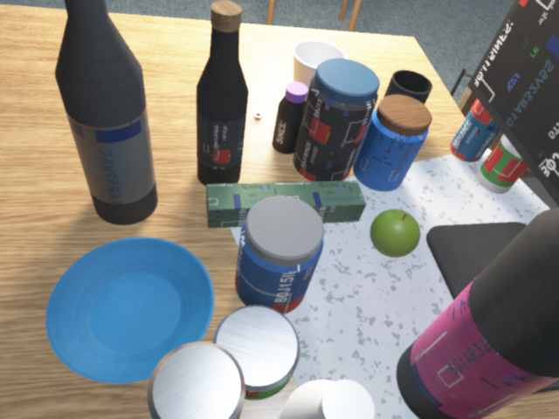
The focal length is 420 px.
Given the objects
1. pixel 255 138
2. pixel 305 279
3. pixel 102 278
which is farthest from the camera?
pixel 255 138

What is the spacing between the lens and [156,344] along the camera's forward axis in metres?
0.414

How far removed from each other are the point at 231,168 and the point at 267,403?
0.922 ft

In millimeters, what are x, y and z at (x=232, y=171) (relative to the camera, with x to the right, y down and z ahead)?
(-61, -50, 544)

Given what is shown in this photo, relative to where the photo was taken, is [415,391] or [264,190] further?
[264,190]

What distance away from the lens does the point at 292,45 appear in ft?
2.744

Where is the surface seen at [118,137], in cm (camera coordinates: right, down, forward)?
(-15.6, -7.0, 40.4)

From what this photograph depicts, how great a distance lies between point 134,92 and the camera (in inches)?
15.14

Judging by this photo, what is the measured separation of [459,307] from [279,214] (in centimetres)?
17.4

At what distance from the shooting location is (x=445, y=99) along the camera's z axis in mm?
790

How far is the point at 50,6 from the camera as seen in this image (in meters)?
1.946

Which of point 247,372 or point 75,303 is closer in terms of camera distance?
point 247,372

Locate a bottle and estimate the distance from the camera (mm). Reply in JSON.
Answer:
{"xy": [289, 118], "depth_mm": 576}

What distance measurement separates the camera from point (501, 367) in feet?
0.974

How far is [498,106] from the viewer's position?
1.726ft

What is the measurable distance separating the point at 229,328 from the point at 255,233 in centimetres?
9.9

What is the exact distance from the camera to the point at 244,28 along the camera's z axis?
2.801 feet

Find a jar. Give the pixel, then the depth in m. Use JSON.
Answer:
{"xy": [334, 119], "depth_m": 0.502}

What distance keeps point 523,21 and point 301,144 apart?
0.969ft
